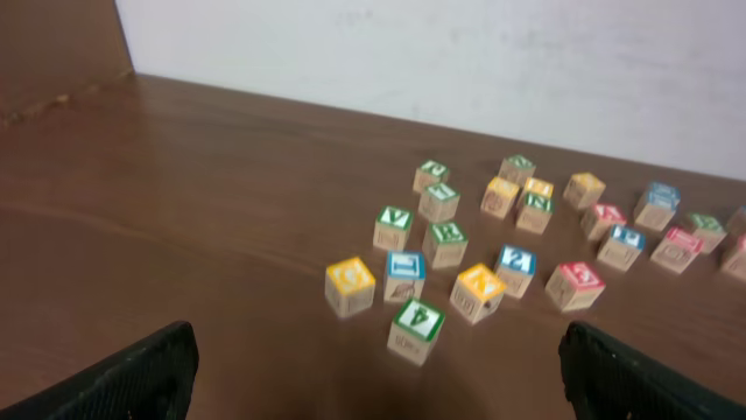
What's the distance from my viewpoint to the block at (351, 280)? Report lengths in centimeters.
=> It's about 29.2 cm away.
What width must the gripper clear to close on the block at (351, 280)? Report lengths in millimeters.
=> About 40 mm, judging by the image.
